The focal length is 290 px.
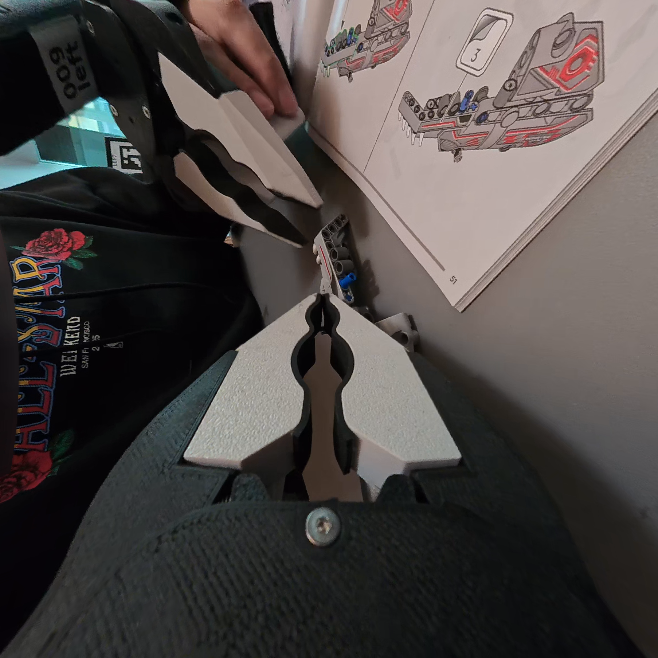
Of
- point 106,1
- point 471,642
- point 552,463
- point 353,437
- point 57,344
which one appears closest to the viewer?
point 471,642

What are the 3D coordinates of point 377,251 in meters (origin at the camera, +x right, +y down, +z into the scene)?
(0.027, -0.043, 0.163)

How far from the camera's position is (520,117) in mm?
94

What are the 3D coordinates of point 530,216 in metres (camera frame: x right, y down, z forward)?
(0.063, -0.036, 0.093)

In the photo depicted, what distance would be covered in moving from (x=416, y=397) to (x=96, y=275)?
0.333 metres

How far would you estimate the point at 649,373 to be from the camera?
0.245 ft

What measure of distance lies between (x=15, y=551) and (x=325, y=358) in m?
0.253

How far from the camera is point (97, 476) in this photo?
0.229 m

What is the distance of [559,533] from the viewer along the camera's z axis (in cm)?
5.5

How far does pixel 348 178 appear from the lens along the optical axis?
0.182 m

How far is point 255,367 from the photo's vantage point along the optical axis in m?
0.089

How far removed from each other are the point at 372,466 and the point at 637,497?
0.071 metres

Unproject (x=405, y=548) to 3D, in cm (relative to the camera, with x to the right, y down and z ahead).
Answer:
(1.2, 3.5, 4.8)

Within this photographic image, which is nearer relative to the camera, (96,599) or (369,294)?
(96,599)

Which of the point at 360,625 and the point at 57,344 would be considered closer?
the point at 360,625

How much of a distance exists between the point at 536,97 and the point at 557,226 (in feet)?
0.133

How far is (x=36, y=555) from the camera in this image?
8.17 inches

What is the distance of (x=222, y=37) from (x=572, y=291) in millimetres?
218

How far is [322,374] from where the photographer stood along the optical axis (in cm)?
23.3

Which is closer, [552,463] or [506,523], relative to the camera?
[506,523]

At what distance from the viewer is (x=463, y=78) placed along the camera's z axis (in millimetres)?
110

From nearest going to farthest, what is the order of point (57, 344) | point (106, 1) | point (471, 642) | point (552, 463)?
point (471, 642)
point (552, 463)
point (106, 1)
point (57, 344)

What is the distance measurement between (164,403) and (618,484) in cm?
29.4
